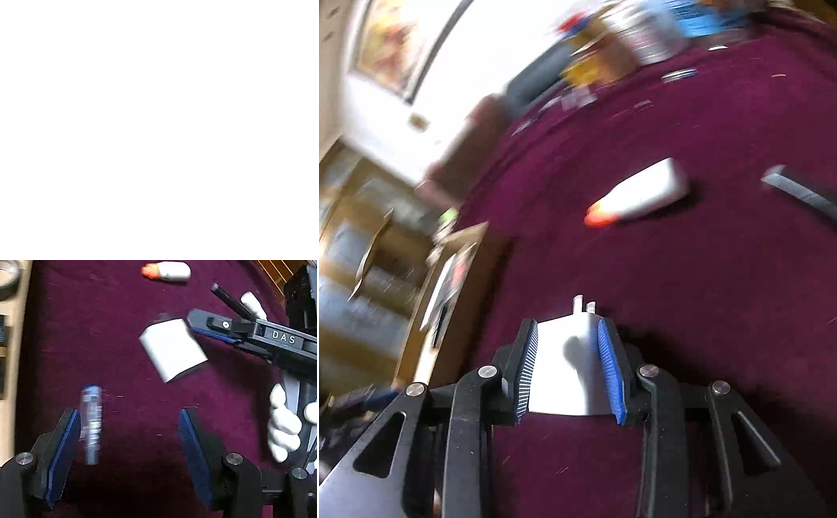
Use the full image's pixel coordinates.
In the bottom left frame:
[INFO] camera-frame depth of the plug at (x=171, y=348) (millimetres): 238
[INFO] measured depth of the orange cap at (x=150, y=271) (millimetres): 289
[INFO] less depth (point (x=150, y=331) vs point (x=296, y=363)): point (x=296, y=363)
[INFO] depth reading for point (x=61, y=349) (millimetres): 201
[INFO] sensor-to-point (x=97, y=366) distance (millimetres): 214
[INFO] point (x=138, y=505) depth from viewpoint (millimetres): 185
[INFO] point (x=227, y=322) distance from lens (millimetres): 213
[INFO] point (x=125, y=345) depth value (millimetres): 239
